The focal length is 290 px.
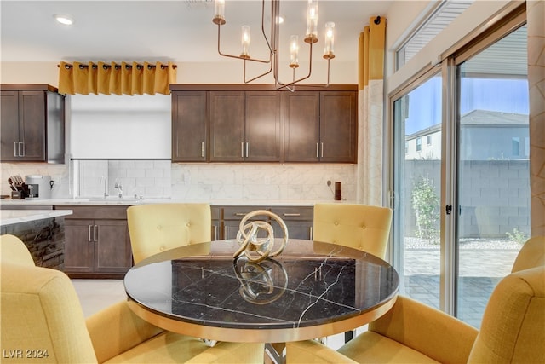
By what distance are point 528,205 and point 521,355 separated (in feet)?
4.30

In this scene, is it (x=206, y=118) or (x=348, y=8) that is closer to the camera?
(x=348, y=8)

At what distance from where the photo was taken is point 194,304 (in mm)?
900

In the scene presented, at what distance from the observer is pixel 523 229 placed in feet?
4.90

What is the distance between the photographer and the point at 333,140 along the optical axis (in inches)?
140

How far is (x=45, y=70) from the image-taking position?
3.90m

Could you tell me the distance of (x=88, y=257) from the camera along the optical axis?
11.1ft

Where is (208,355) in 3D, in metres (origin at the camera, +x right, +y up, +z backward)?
(-0.19, -0.50, -0.83)

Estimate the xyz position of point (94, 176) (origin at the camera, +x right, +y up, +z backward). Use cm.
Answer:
(-245, 8, -394)

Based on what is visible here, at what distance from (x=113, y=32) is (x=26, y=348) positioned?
11.4ft

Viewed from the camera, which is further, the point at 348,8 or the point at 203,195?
the point at 203,195

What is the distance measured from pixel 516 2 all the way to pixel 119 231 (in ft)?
12.6

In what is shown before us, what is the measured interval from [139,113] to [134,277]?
3282 millimetres

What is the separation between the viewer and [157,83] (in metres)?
3.73

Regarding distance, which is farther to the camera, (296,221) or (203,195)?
(203,195)

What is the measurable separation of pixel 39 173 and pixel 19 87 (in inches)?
44.0

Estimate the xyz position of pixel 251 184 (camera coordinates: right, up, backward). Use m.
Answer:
(-0.28, -0.03, -3.87)

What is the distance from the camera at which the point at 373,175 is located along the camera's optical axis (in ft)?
9.54

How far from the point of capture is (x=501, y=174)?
1637mm

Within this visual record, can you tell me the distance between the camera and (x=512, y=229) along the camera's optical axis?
61.6 inches

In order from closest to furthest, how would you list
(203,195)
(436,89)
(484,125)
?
1. (484,125)
2. (436,89)
3. (203,195)

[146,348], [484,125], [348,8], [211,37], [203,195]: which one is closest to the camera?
[146,348]

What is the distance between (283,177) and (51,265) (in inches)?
101
